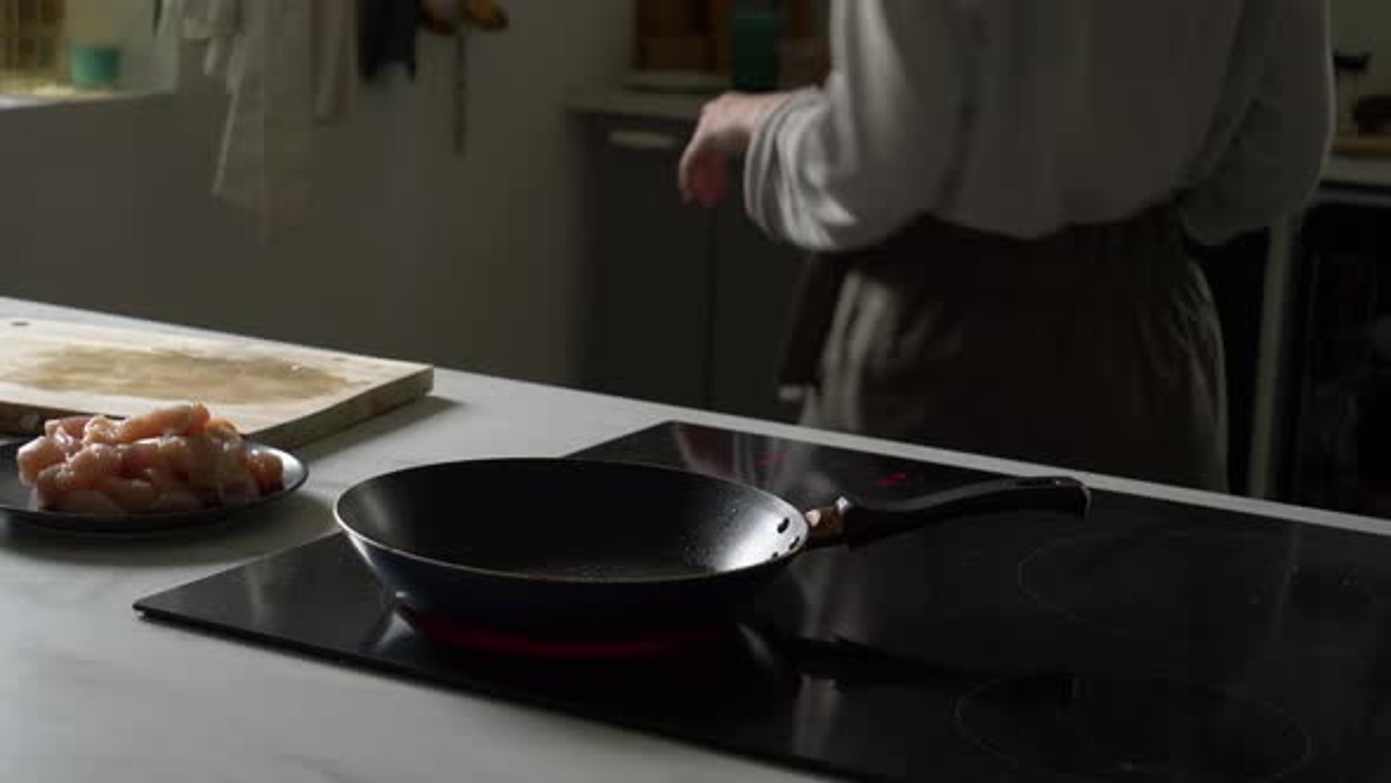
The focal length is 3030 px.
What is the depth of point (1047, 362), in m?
2.76
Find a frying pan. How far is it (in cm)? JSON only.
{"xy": [618, 536], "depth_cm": 180.2}
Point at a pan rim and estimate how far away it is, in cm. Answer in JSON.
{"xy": [574, 581], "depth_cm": 156.9}
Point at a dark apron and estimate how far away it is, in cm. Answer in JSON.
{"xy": [1019, 350], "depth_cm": 275.7}
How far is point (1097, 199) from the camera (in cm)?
268.2
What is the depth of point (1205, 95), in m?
2.66
